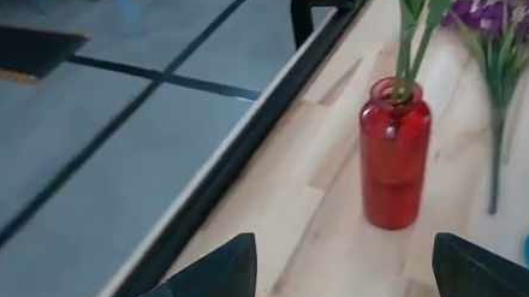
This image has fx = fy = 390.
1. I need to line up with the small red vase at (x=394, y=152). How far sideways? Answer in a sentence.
Seen from the wrist camera, the small red vase at (x=394, y=152) is offset from the fingertips by 0.050 m to the right.
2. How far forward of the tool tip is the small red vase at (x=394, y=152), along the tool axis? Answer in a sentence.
In the pointing direction, the distance still to close between the jaws and the small red vase at (x=394, y=152) is 0.170 m.
